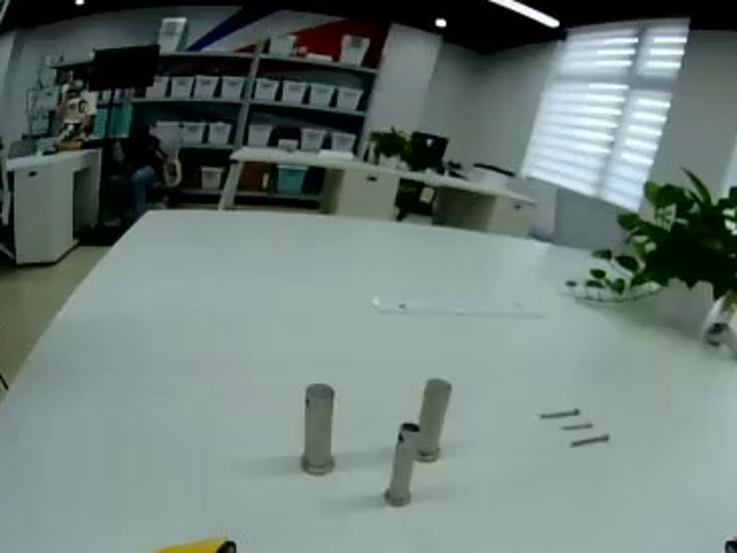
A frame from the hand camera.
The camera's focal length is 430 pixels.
Prompt: At what distance from the camera does the pins at (404, 463) appear?
Response: 28.1cm

Prompt: Compute the norm of the vector from the surface at (338, 27) to the pins at (404, 463).
Response: 557.9cm

Prompt: Work out how far the surface at (473, 103) is from the surface at (130, 327).
Response: 504.7cm

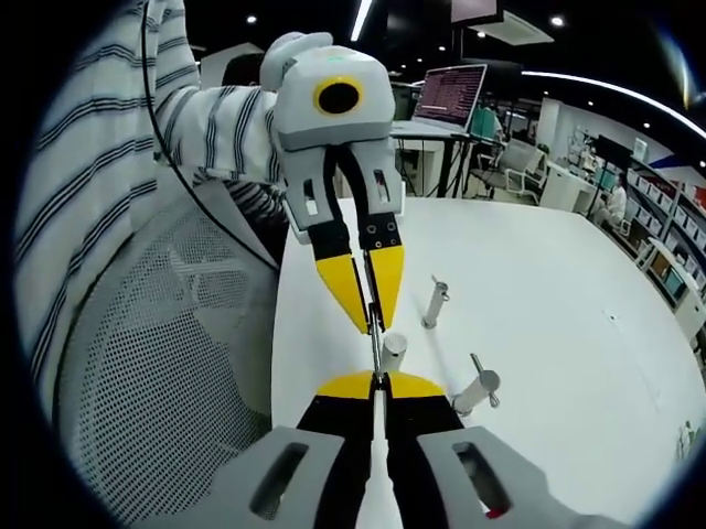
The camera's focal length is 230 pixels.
Prompt: At what distance from the camera does the surface at (301, 98) appear?
Response: 9.9cm

Prompt: Compute the norm of the vector from the surface at (560, 185) to the surface at (450, 118).
Response: 300.2cm

Prompt: Work out how far the surface at (514, 143) is from the surface at (301, 98).
Response: 304.6cm

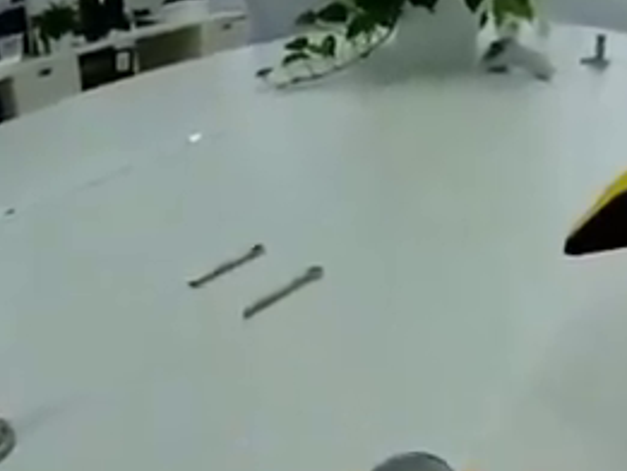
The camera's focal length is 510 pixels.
Prompt: At what distance from the camera does the surface at (587, 39) appear?
Response: 119.8cm

Prompt: Compute the norm of the vector from the surface at (587, 39) to the surface at (337, 92).
Response: 95.2cm

Prompt: Work out how far the surface at (604, 395) is from the surface at (392, 123).
Response: 39.1cm

